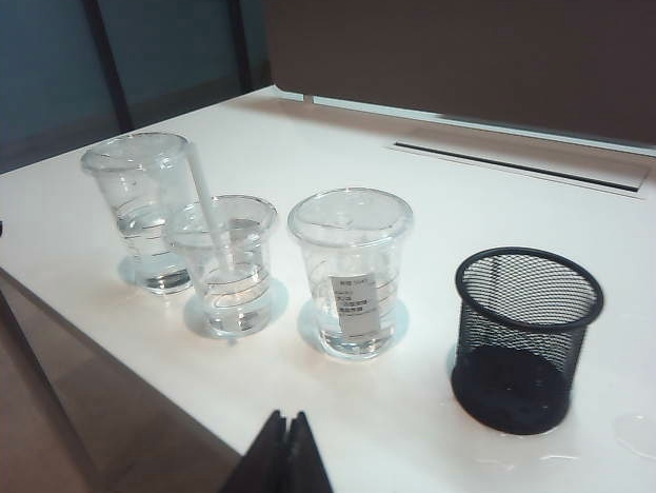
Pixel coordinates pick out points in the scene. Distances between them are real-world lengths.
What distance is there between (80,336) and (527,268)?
40.8 centimetres

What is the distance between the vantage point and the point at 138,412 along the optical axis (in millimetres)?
1340

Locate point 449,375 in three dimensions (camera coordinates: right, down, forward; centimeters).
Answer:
(9.6, 10.2, 37.9)

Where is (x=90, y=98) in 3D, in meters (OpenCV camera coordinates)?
(-1.450, -0.902, 2.952)

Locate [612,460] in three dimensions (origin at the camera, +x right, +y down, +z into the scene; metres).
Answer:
(0.183, 0.138, 0.307)

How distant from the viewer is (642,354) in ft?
1.25

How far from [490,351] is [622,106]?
1.875 ft

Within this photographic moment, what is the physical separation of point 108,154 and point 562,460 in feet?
1.43

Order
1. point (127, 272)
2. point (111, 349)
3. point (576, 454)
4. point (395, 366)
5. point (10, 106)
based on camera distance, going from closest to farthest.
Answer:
point (576, 454)
point (395, 366)
point (111, 349)
point (127, 272)
point (10, 106)

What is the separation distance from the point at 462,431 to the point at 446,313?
0.13 metres

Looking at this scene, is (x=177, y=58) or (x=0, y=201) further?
(x=177, y=58)

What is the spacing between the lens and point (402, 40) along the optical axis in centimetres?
86.5

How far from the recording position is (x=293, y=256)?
54.5cm

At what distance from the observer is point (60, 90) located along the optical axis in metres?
2.81

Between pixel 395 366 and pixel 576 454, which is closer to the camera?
pixel 576 454

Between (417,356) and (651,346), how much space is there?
19.0 cm

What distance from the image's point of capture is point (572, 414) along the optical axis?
1.112 ft

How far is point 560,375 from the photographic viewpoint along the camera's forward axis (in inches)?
12.16

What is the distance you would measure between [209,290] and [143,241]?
0.343ft

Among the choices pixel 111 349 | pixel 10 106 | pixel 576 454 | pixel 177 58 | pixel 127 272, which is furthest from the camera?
pixel 177 58

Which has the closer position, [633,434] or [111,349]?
[633,434]

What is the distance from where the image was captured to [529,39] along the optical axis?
2.401 feet

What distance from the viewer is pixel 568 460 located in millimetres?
309
